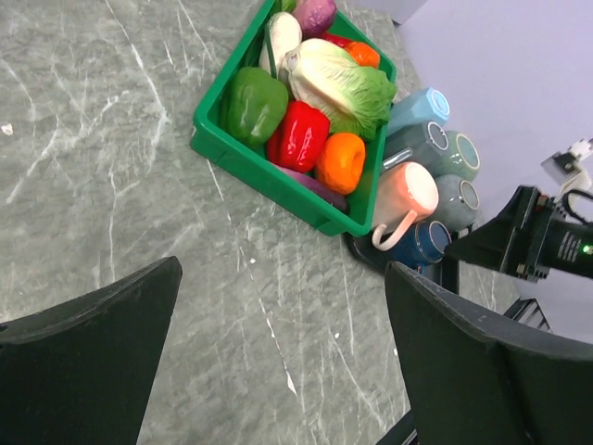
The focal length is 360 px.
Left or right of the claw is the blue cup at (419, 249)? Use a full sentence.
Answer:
The lateral correction needed for the blue cup at (419, 249) is to the right.
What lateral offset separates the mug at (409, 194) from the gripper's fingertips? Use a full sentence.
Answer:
The horizontal offset in the image from the tool tip to the mug at (409, 194) is 15.5 cm right.
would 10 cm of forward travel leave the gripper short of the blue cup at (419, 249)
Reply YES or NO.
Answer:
YES
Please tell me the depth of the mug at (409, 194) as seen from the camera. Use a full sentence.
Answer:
The mug at (409, 194) sits 48.6 cm from the camera.
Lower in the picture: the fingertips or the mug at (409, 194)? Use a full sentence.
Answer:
The fingertips are lower in the picture.
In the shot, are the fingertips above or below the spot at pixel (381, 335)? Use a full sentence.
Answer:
In the shot, the fingertips are above the spot at pixel (381, 335).
